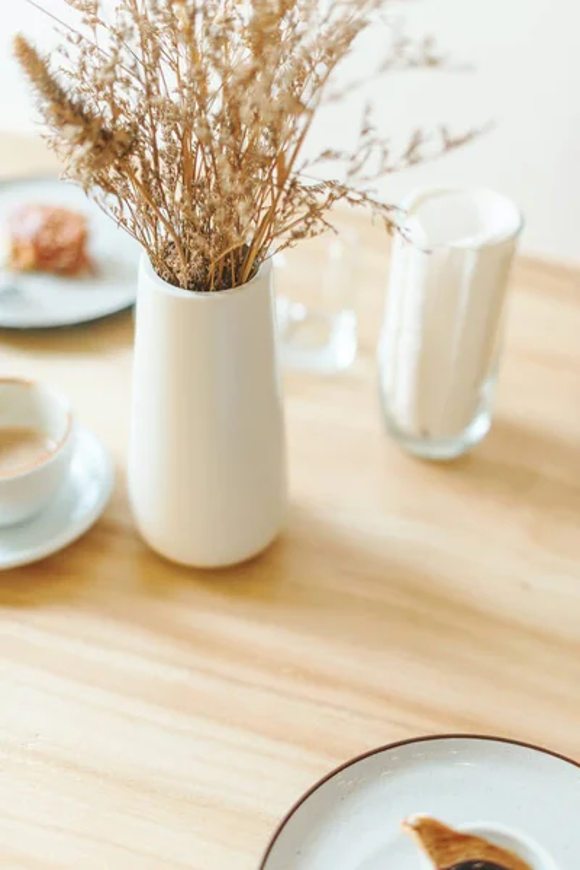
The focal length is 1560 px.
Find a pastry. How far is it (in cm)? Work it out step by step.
Location: (48, 239)
Opposite edges: (9, 229), (87, 253)
Apparent size = sqrt((87 - 9)^2 + (253 - 229)^2) = 82 px
Real size ≈ 6.2 cm
Depth = focal length * real size / apparent size = 1560 * 6.2 / 82 = 118.0 cm
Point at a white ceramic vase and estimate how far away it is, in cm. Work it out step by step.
Location: (208, 422)
Opposite edges: (205, 295), (210, 564)
Apparent size = sqrt((210 - 205)^2 + (564 - 295)^2) = 269 px
Real size ≈ 15.6 cm
Depth = focal length * real size / apparent size = 1560 * 15.6 / 269 = 90.5 cm
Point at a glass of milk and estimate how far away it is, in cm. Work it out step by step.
Location: (445, 318)
Opposite edges: (428, 457), (463, 190)
Apparent size = sqrt((463 - 428)^2 + (457 - 190)^2) = 269 px
Real size ≈ 17.5 cm
Depth = focal length * real size / apparent size = 1560 * 17.5 / 269 = 101.5 cm
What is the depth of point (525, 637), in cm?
93.8
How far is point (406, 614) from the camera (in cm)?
94.7
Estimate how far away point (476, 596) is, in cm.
96.0
